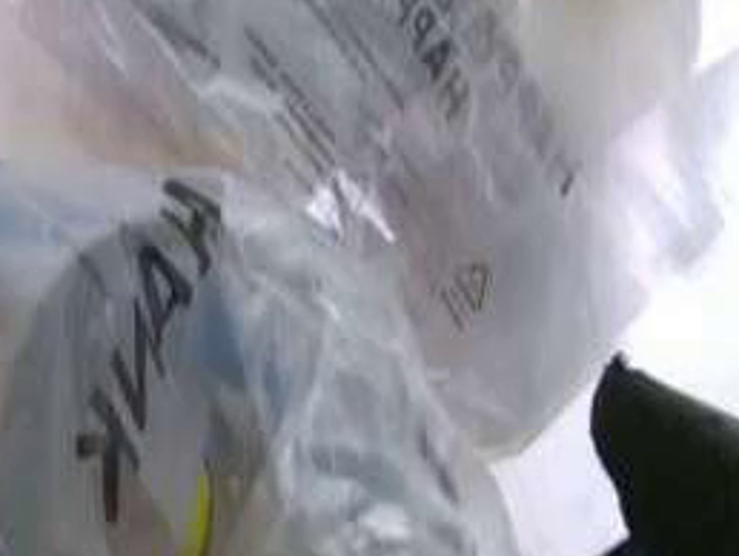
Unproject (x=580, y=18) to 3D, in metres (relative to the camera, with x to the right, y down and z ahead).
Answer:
(0.088, -0.083, 0.445)

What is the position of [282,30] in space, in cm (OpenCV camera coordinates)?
(-4.1, -8.5, 43.8)

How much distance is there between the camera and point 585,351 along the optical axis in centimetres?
45.0

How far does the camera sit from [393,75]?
1.560 feet

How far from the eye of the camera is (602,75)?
1.446ft

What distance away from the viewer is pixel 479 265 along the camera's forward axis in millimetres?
470

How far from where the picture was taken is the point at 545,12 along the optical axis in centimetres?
45.1

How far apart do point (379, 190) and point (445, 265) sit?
0.146 ft

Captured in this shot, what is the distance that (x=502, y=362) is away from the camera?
1.535 feet

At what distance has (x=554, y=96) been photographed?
17.72 inches

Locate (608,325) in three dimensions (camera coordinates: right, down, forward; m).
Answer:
(0.102, 0.017, 0.446)

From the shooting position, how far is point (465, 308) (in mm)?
476

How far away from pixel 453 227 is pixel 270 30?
11.6 centimetres

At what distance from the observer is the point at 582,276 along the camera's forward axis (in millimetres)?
446
